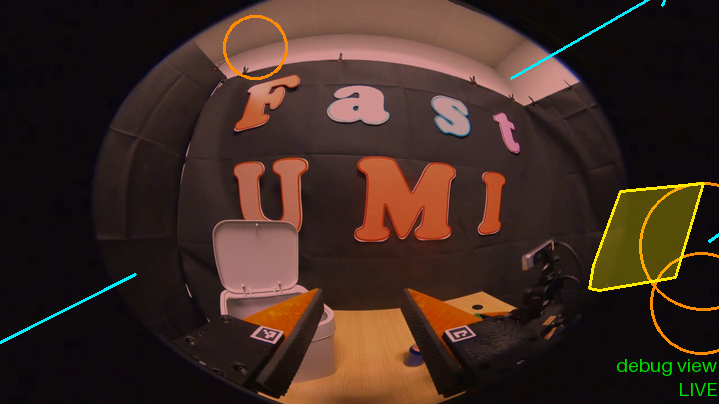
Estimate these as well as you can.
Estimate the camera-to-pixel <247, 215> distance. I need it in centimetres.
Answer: About 64.9 cm.
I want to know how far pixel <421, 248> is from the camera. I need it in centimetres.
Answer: About 63.8 cm.
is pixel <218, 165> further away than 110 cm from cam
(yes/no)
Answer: No.
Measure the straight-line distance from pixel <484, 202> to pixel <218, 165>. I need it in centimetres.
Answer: About 123.2 cm.
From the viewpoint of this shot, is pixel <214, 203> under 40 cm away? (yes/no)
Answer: No.
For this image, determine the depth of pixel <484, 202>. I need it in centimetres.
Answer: About 64.6 cm.
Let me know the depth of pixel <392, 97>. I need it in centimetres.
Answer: About 67.9 cm.
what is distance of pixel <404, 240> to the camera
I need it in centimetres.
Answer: About 63.7 cm.
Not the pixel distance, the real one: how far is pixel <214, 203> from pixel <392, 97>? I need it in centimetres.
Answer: About 99.6 cm.
